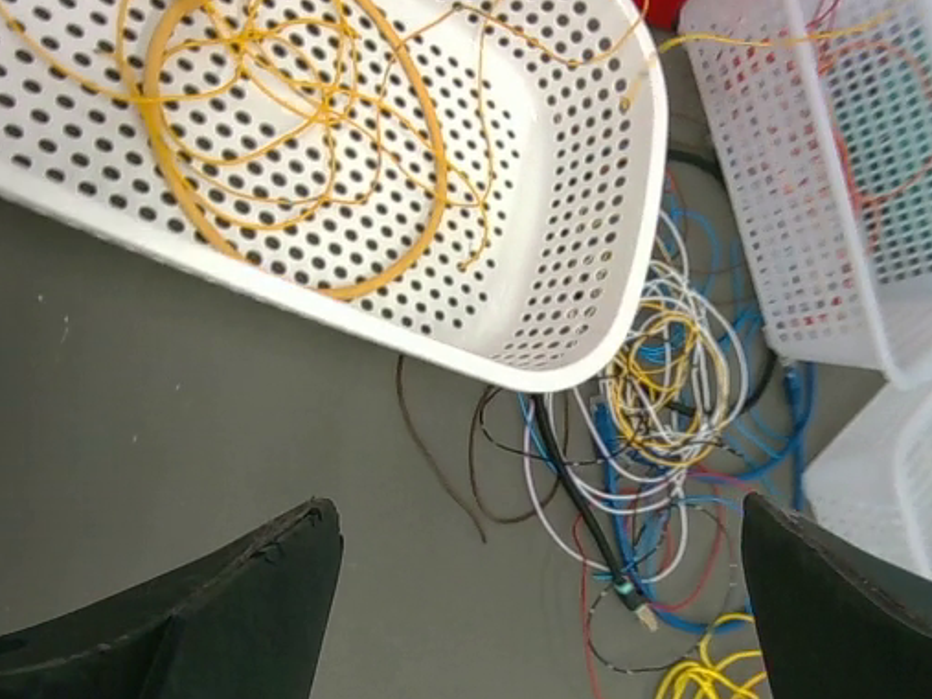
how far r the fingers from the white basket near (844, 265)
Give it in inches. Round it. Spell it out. Sixteen inches.
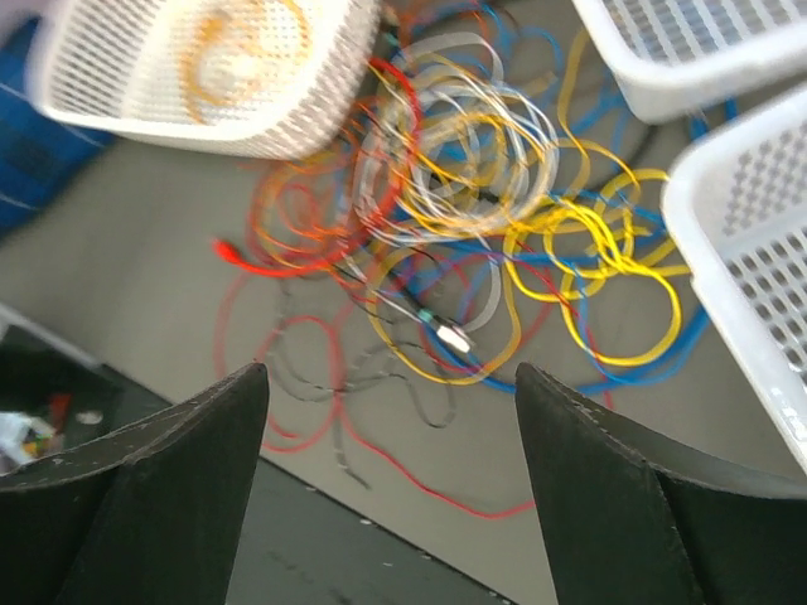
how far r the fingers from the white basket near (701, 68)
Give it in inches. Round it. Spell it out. Nine inches.
